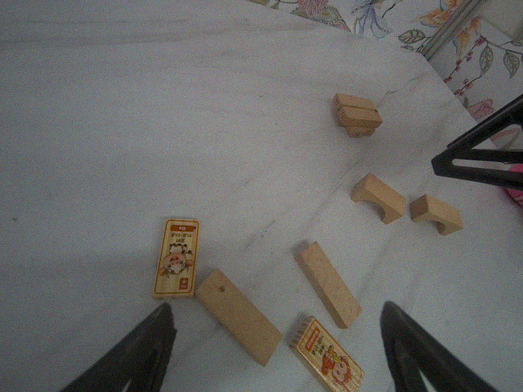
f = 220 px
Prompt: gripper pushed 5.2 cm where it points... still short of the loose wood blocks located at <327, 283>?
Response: Yes.

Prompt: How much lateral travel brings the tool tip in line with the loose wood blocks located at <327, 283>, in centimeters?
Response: Right: 5.0 cm.

